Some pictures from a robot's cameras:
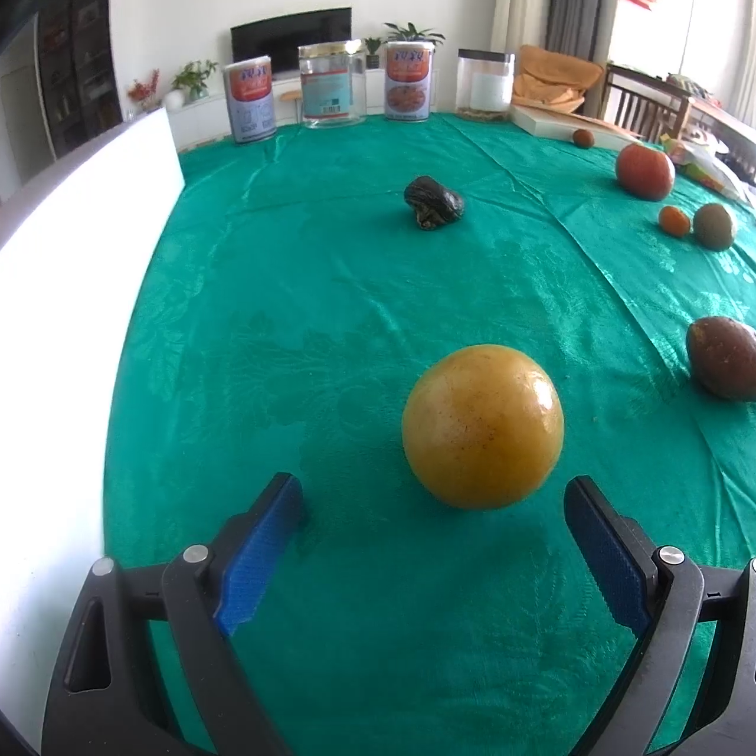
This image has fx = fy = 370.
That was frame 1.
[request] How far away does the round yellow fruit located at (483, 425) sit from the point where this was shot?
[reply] ~8.7 cm.
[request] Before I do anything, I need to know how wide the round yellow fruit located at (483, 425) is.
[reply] ~4.6 cm.
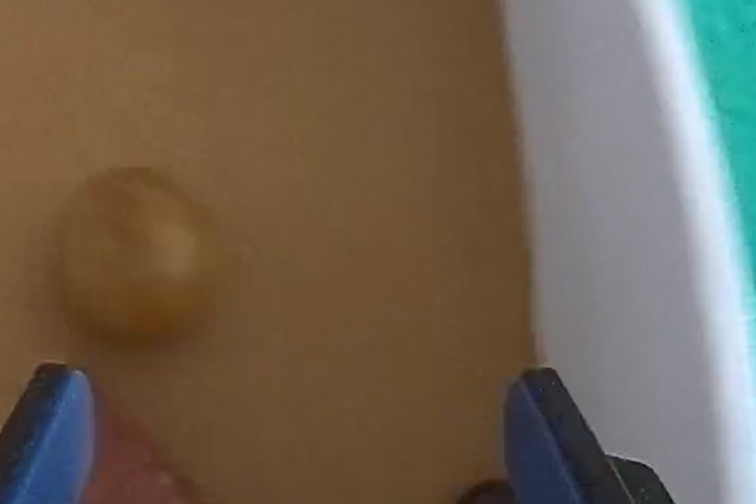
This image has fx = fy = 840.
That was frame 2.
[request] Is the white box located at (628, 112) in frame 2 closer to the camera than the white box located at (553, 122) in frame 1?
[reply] Yes.
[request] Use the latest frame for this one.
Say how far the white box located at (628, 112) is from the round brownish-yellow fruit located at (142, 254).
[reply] ~14.2 cm.
